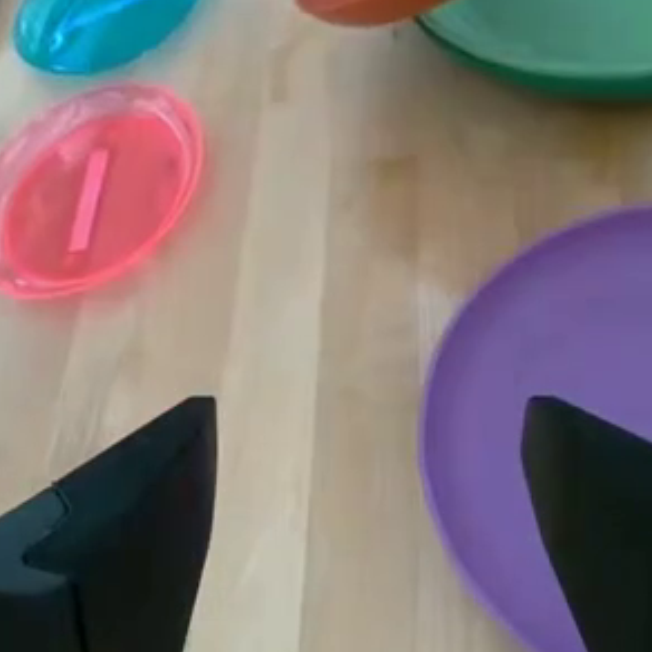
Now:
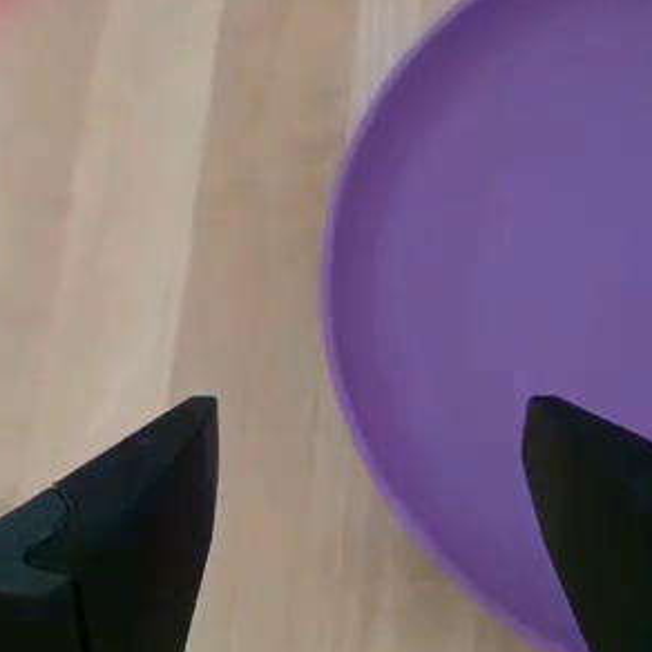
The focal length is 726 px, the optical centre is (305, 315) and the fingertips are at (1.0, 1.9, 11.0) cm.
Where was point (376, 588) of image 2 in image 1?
out of view
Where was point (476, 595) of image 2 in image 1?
out of view
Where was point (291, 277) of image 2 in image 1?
[390, 457]
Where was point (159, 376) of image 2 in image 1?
[297, 537]
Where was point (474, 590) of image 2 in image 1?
out of view
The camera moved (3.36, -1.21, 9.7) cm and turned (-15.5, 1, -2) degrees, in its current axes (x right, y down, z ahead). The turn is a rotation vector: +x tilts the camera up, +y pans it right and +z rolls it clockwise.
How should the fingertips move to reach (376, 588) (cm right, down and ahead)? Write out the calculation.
In image 1: out of view, so can't triangulate
Depth ≈ 18.6 cm
Right of the camera = (x - centre x) · depth / focal length = (376 - 305) · 18.6 / 726 = 1.8 cm
Down from the camera = (y - centre y) · depth / focal length = (588 - 315) · 18.6 / 726 = 7.0 cm
From the fingertips = (right, down, depth) - fingertips = (1.8, 7.0, 18.6) - (1.0, 1.9, 11.0) = (0.8, 5.1, 7.6) cm
Would the fingertips close on that exact spot? no
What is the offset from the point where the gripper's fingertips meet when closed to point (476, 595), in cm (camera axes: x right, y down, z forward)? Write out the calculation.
In image 1: out of view, so can't triangulate
Depth ≈ 16.1 cm
Right of the camera = (x - centre x) · depth / focal length = (476 - 305) · 16.1 / 726 = 3.8 cm
Down from the camera = (y - centre y) · depth / focal length = (595 - 315) · 16.1 / 726 = 6.2 cm
From the fingertips = (right, down, depth) - fingertips = (3.8, 6.2, 16.1) - (1.0, 1.9, 11.0) = (2.8, 4.3, 5.1) cm
Would the fingertips close on that exact spot? no
